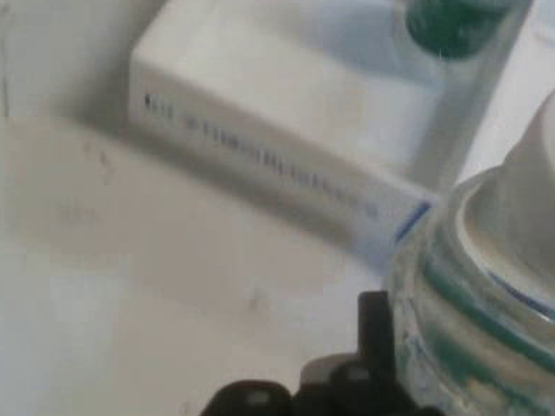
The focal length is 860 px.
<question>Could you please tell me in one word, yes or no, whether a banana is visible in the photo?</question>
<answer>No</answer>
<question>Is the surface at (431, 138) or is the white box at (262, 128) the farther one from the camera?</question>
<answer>The surface at (431, 138).</answer>
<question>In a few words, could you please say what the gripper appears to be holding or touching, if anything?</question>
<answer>A clear, rounded container with green bands</answer>
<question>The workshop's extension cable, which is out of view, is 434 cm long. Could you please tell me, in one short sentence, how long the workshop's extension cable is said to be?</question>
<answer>The extension cable is said to be 434 cm long.</answer>
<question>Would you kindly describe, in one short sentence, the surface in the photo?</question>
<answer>It is a plain, pale surface with a few faint marks.</answer>
